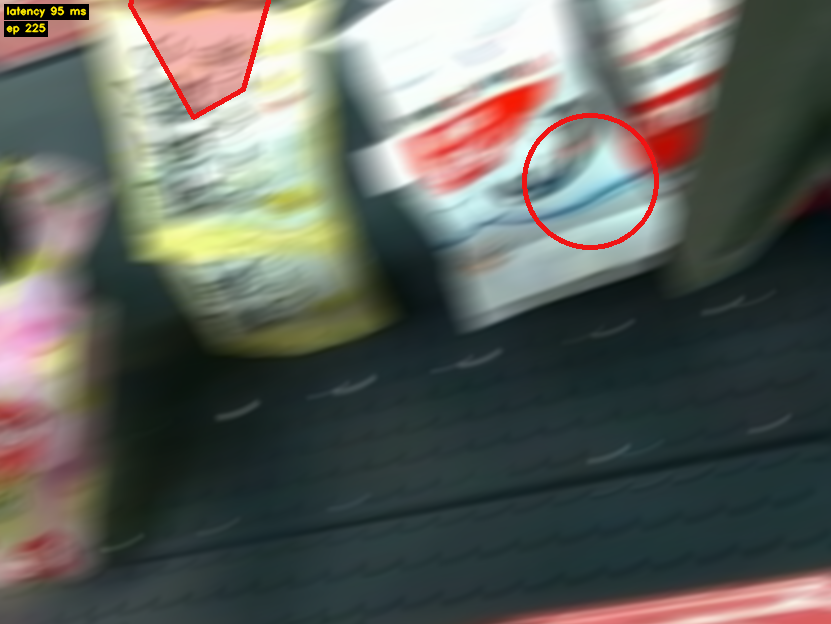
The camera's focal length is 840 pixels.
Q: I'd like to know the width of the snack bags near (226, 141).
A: 4.8 inches.
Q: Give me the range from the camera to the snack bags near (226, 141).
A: 20.3 inches.
